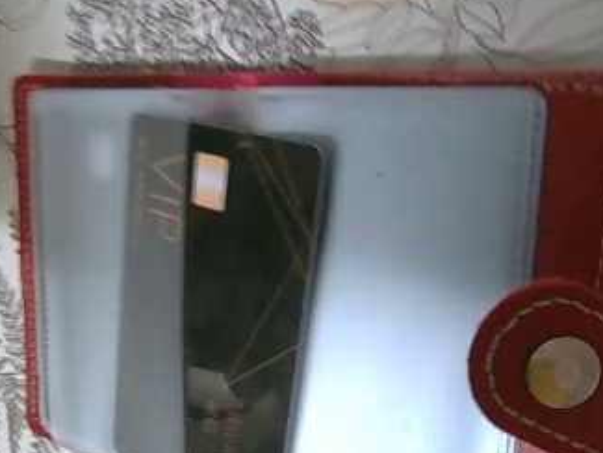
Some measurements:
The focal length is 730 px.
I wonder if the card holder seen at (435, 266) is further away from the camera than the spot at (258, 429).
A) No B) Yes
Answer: A
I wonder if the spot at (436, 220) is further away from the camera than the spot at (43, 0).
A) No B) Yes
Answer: A
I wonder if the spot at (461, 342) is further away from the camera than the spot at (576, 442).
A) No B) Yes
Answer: B
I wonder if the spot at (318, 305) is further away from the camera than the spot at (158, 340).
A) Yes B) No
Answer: B
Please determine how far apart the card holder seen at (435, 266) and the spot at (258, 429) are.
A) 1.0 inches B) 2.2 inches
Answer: B
